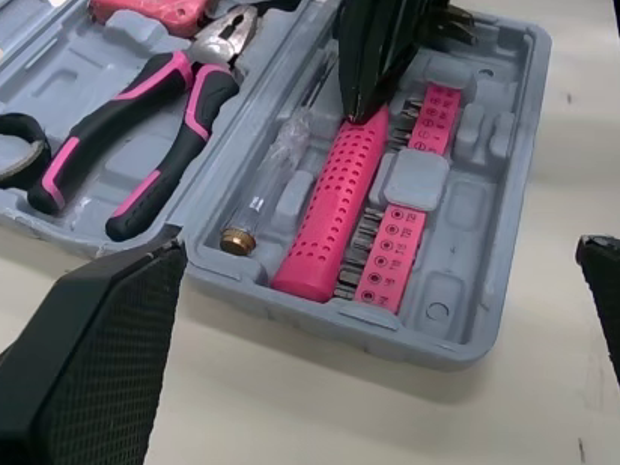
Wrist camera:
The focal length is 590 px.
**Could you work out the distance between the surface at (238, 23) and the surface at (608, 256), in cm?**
Straight line: 26 centimetres.

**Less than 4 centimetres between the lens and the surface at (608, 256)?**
No.

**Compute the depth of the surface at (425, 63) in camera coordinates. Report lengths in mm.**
The depth is 286 millimetres.

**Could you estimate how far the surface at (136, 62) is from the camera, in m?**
0.30 metres, roughly.

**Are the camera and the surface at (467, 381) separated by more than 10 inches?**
No.

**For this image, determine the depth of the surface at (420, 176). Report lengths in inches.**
Maybe 9 inches.

